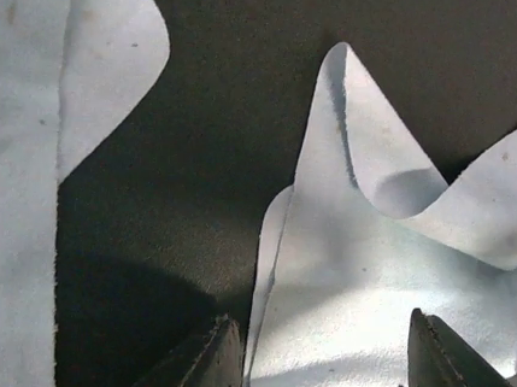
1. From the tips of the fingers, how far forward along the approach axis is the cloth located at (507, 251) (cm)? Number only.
3.3
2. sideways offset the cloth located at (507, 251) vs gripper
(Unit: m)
0.048 right
